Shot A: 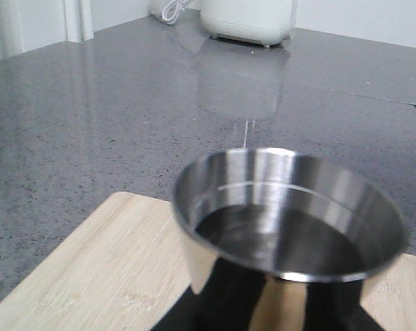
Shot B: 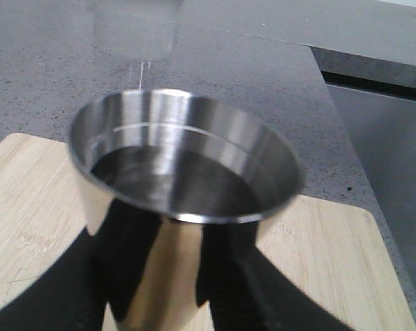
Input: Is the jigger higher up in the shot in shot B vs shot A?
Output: yes
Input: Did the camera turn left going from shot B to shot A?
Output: yes
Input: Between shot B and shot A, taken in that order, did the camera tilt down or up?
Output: up
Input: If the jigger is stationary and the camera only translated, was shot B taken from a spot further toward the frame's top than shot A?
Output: no
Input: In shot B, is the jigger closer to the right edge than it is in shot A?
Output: no
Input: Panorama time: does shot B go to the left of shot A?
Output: no
